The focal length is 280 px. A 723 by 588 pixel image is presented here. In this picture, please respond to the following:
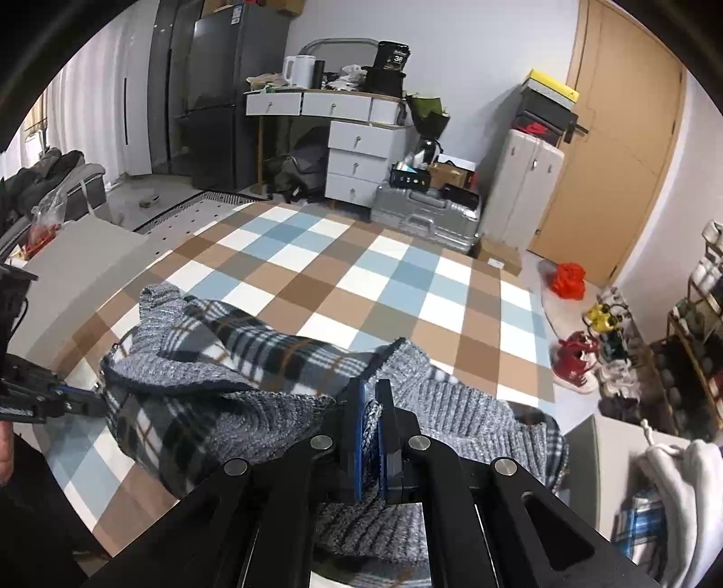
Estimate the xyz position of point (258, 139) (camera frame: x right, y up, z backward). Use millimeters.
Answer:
(-722, 1119, -1462)

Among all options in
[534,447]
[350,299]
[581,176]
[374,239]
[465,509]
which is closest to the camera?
[465,509]

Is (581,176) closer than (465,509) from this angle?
No

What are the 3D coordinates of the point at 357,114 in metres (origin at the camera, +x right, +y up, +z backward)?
(-0.056, 0.972, -1.127)

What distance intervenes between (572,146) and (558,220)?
0.535 metres

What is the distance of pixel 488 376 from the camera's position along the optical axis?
34.3cm

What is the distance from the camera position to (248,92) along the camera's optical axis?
112.1 centimetres

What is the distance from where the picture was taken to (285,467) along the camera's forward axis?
66 millimetres

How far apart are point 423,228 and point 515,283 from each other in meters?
0.755

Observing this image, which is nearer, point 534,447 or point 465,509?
point 465,509

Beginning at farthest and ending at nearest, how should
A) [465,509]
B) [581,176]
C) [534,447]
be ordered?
[581,176] > [534,447] > [465,509]

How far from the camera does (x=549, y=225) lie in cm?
155.9

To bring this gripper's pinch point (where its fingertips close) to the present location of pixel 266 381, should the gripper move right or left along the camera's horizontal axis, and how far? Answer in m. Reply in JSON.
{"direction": "left", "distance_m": 0.087}

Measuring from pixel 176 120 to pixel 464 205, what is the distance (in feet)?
6.919

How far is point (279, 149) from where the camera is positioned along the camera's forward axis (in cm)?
162.5

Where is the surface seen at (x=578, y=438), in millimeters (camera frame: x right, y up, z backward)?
(277, -167, -262)

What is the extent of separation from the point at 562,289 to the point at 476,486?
175.7cm

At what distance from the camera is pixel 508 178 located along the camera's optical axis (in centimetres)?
110.0

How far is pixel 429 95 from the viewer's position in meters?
1.249

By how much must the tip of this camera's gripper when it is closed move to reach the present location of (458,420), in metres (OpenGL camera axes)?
(0.065, -0.044, -0.059)

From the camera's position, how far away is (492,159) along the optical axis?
140.3 cm

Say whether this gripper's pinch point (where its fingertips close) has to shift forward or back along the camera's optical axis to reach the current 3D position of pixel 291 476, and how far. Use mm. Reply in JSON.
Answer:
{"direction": "back", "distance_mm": 66}

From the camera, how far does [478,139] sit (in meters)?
1.346

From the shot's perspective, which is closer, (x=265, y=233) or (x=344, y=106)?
(x=265, y=233)

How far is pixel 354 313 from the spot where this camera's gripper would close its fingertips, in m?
0.266

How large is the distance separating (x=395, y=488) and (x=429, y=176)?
1.210 meters

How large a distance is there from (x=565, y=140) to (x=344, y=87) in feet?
4.368
